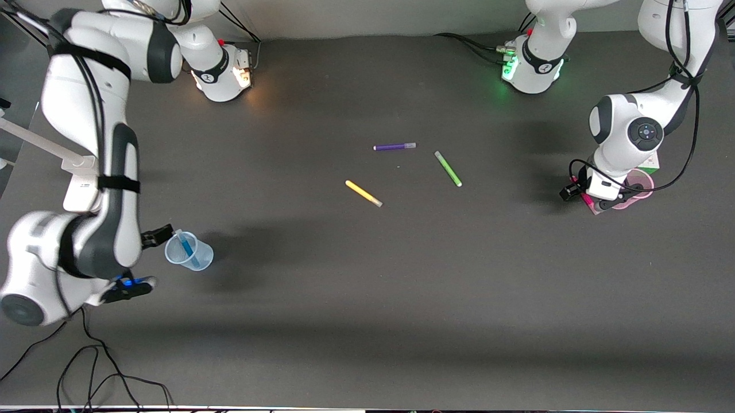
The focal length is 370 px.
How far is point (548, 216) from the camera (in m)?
1.078
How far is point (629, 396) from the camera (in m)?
0.909
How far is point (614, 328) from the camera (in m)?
0.966
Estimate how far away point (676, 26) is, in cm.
64.2
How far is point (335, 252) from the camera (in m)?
1.074
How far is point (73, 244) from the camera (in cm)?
56.4
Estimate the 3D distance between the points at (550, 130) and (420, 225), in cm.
52.1
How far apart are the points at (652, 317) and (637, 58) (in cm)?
86.0
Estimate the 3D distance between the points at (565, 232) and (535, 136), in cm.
31.3
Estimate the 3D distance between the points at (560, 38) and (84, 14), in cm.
109.5
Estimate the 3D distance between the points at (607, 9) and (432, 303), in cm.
113.2
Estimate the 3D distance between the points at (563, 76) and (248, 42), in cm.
109.6
